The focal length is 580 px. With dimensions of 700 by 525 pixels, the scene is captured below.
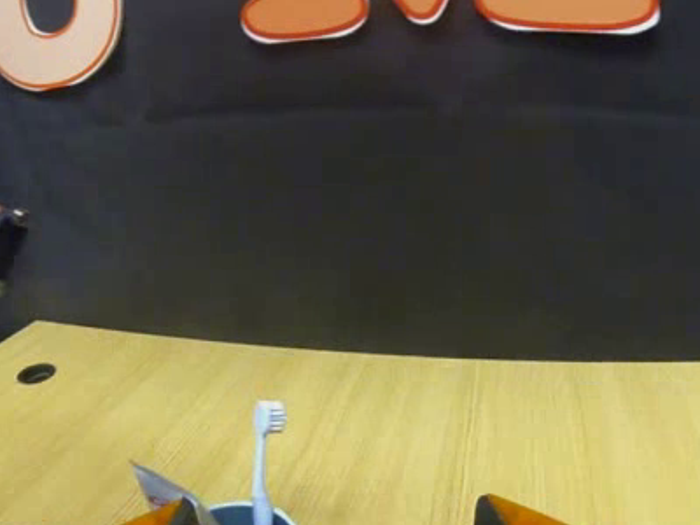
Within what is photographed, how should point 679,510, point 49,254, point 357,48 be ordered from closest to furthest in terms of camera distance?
point 679,510 < point 357,48 < point 49,254

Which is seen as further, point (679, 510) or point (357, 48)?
point (357, 48)

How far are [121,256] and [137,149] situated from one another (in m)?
0.149

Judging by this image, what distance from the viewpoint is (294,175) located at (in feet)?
1.742

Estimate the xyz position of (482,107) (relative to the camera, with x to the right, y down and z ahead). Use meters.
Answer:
(0.111, -0.148, 0.458)

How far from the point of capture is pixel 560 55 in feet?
1.375

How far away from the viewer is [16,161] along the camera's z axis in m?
0.605

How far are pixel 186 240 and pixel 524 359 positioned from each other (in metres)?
0.377

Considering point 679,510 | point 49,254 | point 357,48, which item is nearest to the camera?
point 679,510

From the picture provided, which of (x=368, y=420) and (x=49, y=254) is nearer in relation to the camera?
(x=368, y=420)

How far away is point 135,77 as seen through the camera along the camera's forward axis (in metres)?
0.523

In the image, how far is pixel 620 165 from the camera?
0.445 metres

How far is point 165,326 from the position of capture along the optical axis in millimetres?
663

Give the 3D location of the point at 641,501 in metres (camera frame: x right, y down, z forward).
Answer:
(0.213, 0.187, 0.342)

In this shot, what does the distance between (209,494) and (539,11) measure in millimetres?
500

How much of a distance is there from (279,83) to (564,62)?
9.66 inches

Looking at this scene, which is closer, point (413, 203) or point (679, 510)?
point (679, 510)

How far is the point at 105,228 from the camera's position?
2.024 ft

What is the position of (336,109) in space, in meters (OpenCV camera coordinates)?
(-0.010, -0.153, 0.491)

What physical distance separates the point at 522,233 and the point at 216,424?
0.336 meters

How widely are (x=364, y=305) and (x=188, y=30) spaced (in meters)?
0.350

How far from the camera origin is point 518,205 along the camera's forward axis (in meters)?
0.488

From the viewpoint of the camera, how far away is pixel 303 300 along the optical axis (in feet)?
1.940
